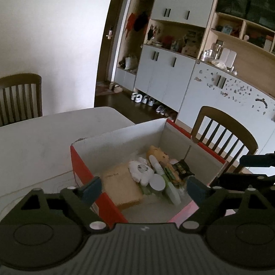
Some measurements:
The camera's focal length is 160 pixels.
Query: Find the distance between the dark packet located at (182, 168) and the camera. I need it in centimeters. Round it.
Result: roughly 36 cm
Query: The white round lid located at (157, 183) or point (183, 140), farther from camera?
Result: point (183, 140)
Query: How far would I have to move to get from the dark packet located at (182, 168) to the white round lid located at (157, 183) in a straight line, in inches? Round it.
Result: roughly 3 in
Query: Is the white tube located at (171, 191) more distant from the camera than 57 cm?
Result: no
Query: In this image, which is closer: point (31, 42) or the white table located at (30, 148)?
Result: the white table located at (30, 148)
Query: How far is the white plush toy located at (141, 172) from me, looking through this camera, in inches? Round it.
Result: roughly 12 in
